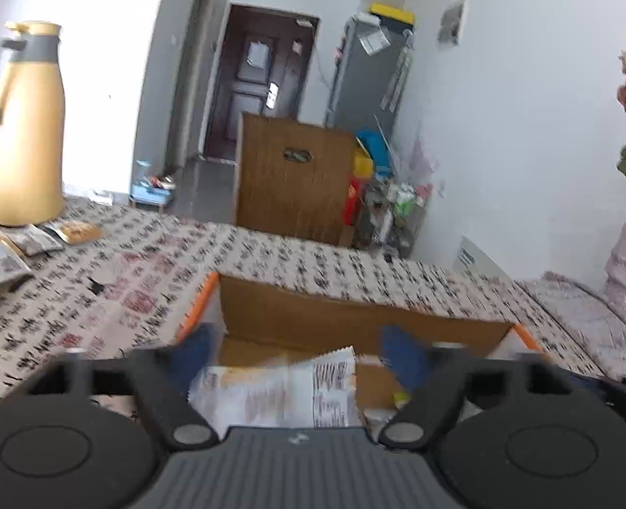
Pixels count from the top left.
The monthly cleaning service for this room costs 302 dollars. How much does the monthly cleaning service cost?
302 dollars.
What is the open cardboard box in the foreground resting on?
The open box is resting on a table covered with a cloth printed with dark characters.
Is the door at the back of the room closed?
Yes, it looks closed.
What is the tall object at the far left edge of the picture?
A yellow thermos jug.
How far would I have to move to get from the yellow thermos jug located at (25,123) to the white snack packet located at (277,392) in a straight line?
48.6 centimetres
